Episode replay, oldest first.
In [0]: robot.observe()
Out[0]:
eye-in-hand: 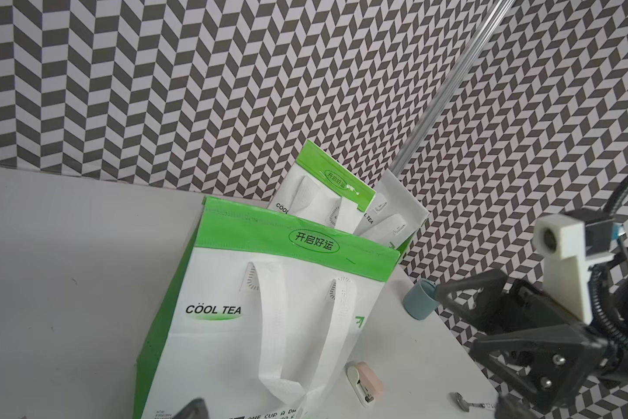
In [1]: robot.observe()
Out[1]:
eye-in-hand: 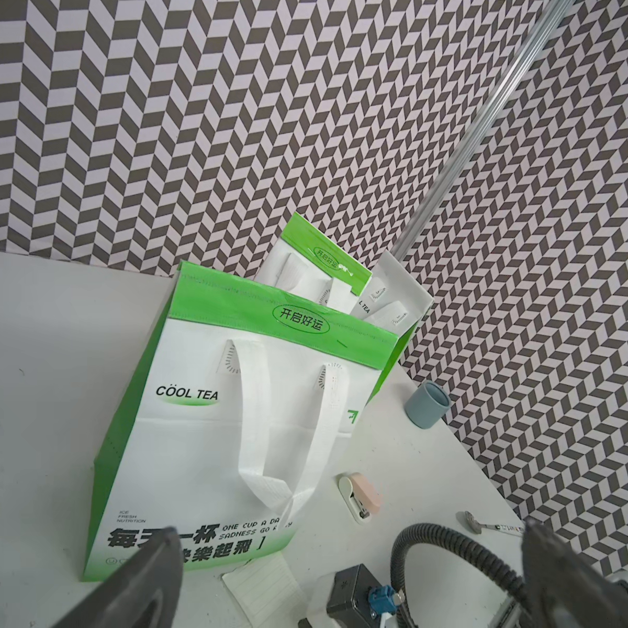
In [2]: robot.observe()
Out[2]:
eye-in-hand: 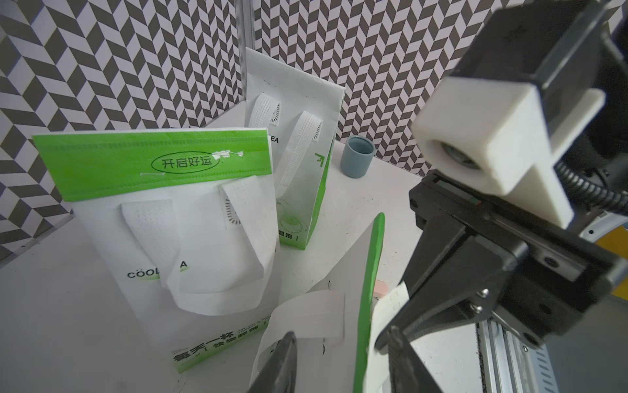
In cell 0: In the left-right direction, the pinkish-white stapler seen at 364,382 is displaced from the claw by 4.2 cm to the right.
